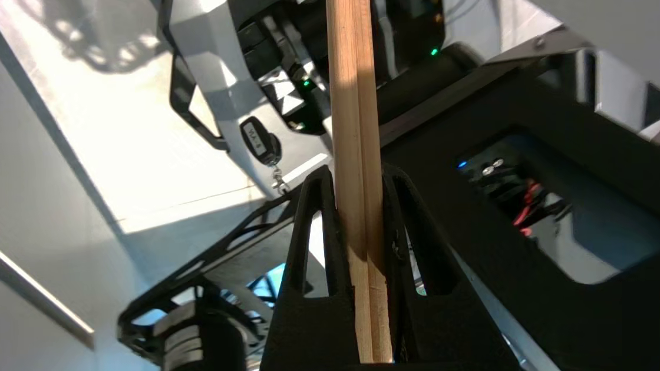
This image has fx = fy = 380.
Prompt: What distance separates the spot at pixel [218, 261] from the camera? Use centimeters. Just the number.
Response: 35.6

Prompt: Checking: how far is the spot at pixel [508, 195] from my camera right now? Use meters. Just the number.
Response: 0.430

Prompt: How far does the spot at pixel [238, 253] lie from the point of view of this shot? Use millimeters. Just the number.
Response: 355

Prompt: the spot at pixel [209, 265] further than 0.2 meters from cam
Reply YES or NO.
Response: YES

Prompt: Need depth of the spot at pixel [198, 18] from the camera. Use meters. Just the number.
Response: 0.484

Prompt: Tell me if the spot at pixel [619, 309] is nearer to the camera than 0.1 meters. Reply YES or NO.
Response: NO

